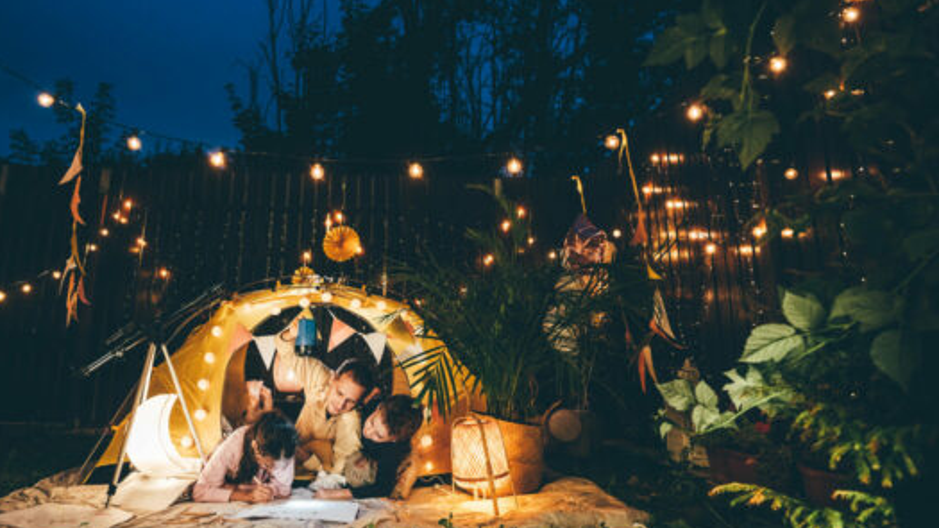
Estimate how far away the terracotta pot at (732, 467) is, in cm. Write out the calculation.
Edge pixels: (708, 464), (757, 464)
Physical span ~ 20.3 cm
Span in the image = 757 - 708 = 49 px
Focal length ~ 480 px
Distance = focal length * physical span / span in the image = 480 * 20.3 / 49 = 198.9 cm
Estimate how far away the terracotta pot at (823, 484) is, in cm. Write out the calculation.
Edge pixels: (801, 483), (849, 483)
Physical span ~ 15.2 cm
Span in the image = 849 - 801 = 48 px
Distance = focal length * physical span / span in the image = 480 * 15.2 / 48 = 152.0 cm
